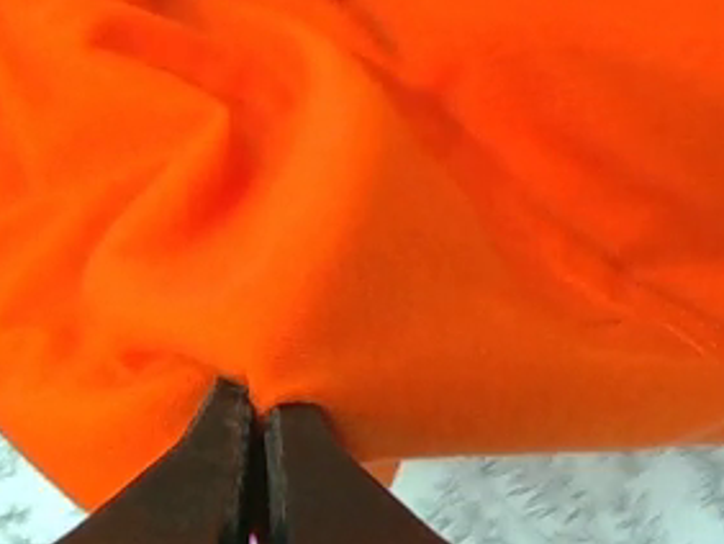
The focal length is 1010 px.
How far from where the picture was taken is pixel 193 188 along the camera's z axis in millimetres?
172

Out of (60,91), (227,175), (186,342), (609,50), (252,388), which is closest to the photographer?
(252,388)

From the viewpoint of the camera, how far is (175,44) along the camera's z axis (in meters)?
0.208

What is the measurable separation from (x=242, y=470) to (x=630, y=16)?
0.189 m

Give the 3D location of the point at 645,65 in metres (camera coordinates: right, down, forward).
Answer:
(0.068, -0.050, 0.251)

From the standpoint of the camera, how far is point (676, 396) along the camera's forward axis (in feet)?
0.653

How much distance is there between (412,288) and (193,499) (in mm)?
74

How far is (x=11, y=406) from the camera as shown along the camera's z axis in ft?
0.581

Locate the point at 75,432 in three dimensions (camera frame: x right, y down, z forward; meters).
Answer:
(-0.048, 0.027, 0.165)

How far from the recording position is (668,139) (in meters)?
0.248

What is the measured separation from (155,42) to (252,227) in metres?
0.071

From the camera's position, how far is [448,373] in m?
0.157

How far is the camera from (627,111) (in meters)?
0.252

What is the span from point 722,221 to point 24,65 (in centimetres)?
16.6

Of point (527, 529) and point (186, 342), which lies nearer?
point (186, 342)

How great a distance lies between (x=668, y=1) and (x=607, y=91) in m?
0.025

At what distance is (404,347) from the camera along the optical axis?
15.3cm

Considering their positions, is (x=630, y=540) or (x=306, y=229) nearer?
(x=306, y=229)

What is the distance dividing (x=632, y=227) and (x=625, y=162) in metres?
0.016

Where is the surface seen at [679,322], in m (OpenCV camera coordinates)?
(0.074, 0.012, 0.245)

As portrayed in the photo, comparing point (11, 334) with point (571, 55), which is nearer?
point (11, 334)

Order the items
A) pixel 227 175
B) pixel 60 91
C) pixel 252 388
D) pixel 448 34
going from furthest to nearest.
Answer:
1. pixel 448 34
2. pixel 60 91
3. pixel 227 175
4. pixel 252 388

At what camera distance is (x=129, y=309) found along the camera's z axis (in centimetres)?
16.5
